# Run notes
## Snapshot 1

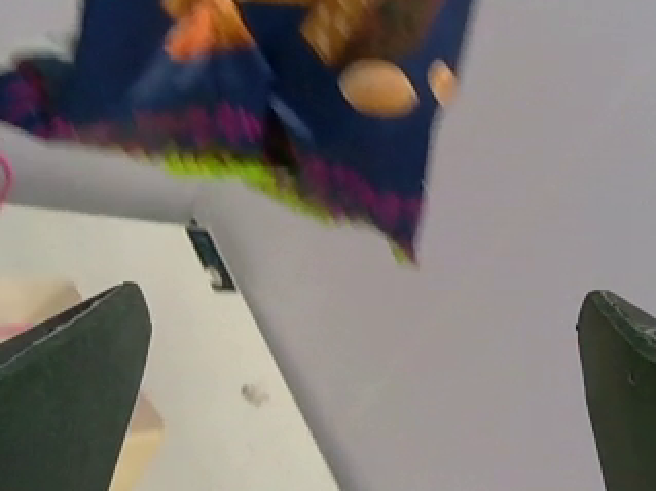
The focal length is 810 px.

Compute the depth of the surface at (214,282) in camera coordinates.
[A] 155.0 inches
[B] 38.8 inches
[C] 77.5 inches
B
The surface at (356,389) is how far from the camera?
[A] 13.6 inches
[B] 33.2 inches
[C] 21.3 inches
B
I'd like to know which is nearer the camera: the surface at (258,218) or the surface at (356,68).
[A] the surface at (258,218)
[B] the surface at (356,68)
B
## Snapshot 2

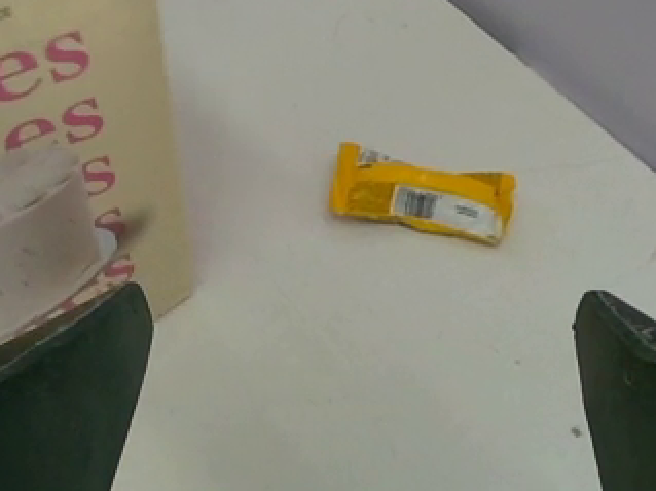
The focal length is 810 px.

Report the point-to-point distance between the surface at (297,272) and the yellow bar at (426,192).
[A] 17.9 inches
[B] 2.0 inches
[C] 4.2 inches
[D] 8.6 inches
C
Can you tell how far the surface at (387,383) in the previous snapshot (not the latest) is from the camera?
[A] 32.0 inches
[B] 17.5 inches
A
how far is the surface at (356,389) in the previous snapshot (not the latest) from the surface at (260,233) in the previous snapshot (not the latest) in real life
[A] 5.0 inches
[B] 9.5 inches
B
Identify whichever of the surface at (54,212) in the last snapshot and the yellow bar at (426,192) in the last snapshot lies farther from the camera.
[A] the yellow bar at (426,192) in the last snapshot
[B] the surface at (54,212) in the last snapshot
A
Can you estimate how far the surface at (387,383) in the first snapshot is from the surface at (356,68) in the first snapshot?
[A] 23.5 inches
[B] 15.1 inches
A
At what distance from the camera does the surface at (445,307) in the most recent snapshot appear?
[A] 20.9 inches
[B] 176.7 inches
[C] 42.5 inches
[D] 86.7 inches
A
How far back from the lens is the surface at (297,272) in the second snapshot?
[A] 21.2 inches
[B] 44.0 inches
A
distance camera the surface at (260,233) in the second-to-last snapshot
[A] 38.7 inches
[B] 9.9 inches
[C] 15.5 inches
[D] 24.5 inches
A
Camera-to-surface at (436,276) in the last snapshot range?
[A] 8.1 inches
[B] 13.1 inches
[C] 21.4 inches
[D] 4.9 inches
C
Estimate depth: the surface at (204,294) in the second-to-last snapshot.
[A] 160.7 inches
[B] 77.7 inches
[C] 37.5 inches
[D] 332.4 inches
C
